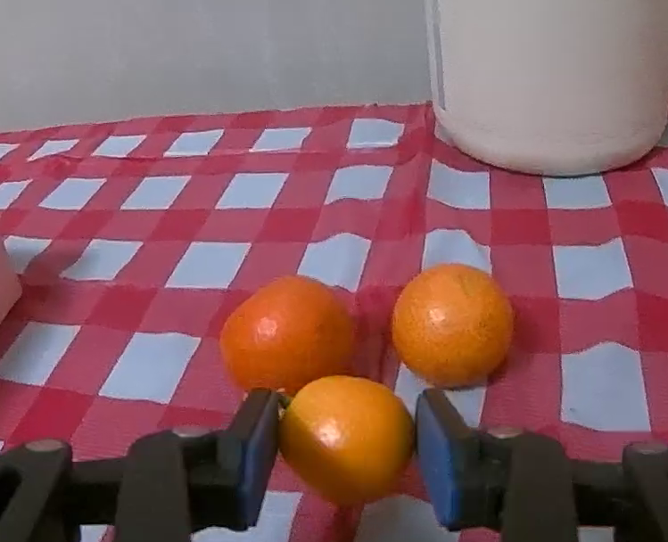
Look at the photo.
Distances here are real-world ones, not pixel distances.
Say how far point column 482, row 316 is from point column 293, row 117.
9.8 in
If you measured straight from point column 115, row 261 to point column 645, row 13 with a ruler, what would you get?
10.7 in
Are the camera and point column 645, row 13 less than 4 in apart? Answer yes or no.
no
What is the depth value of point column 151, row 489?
3.1 in
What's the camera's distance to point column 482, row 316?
7.7 in
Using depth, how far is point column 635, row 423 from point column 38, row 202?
13.0 in
